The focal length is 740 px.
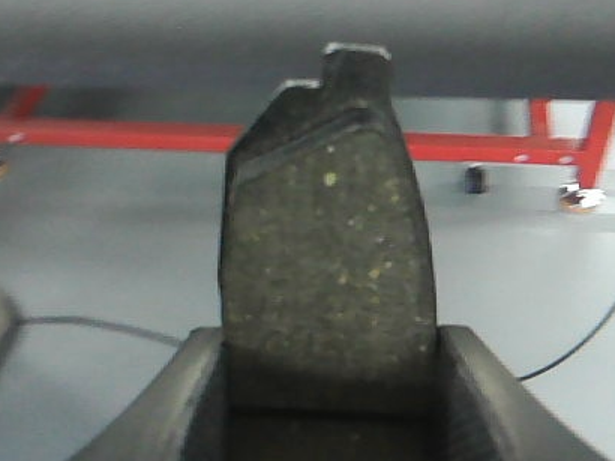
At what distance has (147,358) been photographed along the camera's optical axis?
4.408 feet

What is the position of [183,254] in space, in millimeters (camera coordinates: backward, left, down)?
(-1500, 248, 48)

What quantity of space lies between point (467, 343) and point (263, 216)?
38 mm

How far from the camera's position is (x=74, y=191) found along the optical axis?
1.657m

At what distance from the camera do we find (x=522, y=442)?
8.6cm

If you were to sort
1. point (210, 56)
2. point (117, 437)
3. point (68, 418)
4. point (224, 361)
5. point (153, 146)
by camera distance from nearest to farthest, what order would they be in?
point (117, 437) → point (224, 361) → point (210, 56) → point (68, 418) → point (153, 146)

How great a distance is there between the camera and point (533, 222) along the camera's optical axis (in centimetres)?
148.3

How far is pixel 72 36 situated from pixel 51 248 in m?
0.985

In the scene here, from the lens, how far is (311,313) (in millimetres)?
120

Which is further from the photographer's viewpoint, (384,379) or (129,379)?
(129,379)

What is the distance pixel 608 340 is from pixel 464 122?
24.02 inches

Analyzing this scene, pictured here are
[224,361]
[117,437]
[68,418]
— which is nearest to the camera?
[117,437]

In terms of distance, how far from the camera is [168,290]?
4.733 ft

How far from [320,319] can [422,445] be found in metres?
0.027

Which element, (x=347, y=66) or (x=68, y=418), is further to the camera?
(x=68, y=418)

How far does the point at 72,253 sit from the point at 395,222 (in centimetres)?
149.8

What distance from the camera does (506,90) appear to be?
61.3 cm

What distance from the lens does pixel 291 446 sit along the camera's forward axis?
0.407ft

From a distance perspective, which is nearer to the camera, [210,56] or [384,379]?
[384,379]

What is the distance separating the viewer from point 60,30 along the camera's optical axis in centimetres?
64.3

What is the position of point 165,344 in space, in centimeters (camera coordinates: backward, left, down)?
(-135.3, 25.3, 20.4)

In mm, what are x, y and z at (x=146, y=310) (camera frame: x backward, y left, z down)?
(-1418, 303, 149)
